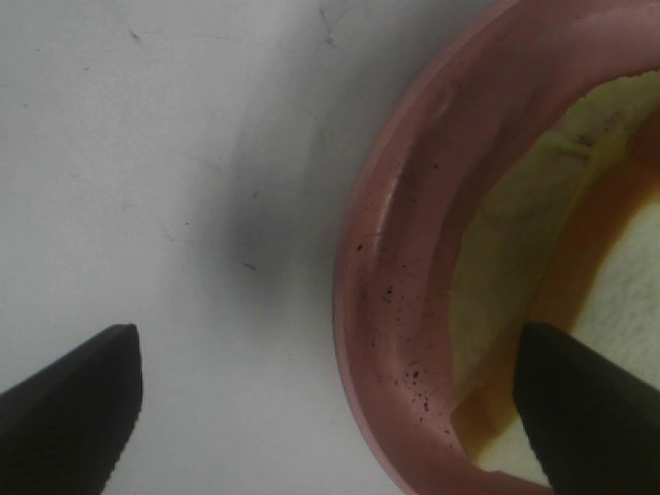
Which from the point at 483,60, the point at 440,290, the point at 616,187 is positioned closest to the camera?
the point at 616,187

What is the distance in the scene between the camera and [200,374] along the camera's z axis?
0.19 meters

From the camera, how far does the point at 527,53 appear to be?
0.16 m

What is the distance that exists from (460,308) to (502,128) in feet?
0.20

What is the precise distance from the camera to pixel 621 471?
0.08m

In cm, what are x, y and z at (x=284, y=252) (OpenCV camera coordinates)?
(-1.6, 0.8, 18.1)

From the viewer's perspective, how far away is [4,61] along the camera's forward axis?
15.6 centimetres

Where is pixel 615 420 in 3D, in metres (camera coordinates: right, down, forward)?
(0.046, 0.031, 0.085)

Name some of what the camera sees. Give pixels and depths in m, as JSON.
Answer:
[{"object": "sandwich", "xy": [590, 270], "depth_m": 0.141}]

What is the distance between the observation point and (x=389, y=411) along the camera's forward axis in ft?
0.61

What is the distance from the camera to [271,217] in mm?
177

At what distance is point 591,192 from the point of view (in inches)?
5.82

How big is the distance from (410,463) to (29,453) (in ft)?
0.46

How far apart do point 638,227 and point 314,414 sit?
129 mm

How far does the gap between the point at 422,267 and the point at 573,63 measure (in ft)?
0.27

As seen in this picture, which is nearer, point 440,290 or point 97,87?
point 97,87

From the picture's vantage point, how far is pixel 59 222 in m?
0.17

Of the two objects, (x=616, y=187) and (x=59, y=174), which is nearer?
(x=616, y=187)
